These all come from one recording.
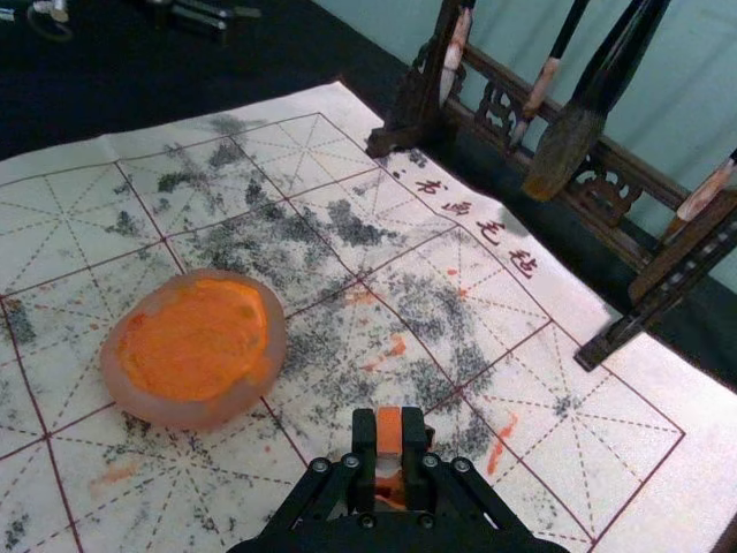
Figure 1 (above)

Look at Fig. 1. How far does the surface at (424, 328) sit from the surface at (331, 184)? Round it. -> ~16 centimetres.
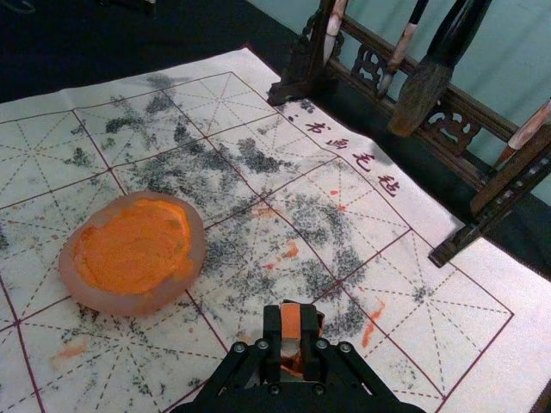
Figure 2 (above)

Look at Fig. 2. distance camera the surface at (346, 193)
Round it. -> ~32 centimetres.
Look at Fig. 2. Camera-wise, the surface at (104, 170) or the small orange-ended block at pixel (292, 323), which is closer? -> The small orange-ended block at pixel (292, 323).
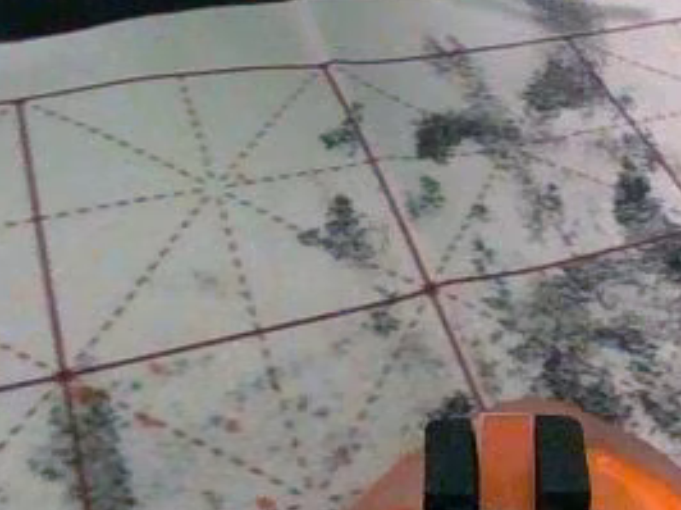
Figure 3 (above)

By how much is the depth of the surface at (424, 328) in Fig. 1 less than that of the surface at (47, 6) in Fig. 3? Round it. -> 6 centimetres.
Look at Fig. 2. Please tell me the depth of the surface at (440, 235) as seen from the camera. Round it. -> ~31 centimetres.
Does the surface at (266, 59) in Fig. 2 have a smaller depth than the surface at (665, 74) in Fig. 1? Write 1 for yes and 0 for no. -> 0
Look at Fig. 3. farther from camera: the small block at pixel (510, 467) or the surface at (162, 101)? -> The surface at (162, 101).
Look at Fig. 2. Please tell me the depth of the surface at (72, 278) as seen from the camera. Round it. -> ~22 centimetres.
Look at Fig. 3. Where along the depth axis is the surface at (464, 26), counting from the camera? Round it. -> ~37 centimetres.
